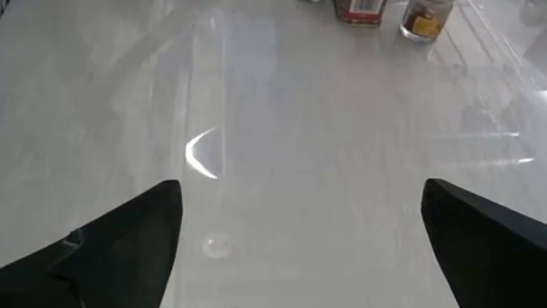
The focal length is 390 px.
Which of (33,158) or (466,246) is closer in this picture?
(466,246)

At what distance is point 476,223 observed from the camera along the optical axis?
85mm

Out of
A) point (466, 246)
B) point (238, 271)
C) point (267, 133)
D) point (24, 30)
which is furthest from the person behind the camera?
point (24, 30)

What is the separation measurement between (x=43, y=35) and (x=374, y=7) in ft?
1.039

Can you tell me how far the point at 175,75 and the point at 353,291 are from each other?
22.4 cm

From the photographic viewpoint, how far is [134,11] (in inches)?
15.37

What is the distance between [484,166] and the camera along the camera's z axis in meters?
0.309

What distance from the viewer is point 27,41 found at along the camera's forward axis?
351 millimetres

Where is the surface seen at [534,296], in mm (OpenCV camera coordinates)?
(46, 25, 70)

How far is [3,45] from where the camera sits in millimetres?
345

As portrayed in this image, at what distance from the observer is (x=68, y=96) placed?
12.49 inches

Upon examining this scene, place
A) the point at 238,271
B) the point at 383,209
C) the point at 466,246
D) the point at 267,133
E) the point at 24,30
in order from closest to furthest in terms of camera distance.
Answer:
1. the point at 466,246
2. the point at 238,271
3. the point at 383,209
4. the point at 267,133
5. the point at 24,30

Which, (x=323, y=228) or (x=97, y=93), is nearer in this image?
(x=323, y=228)

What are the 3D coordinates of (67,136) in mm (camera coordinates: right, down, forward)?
(-154, -13, 294)

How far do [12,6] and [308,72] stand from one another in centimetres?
29.8

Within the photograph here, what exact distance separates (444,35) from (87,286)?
42.9 centimetres

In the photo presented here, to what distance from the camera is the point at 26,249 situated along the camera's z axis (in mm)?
242

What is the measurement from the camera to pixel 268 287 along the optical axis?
0.792 ft

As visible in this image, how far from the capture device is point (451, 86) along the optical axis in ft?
1.187

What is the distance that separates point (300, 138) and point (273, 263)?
10.2 cm

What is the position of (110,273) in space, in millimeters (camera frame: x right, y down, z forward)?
(-28, 21, 69)

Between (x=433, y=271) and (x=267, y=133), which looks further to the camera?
(x=267, y=133)

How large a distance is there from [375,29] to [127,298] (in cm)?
38.8
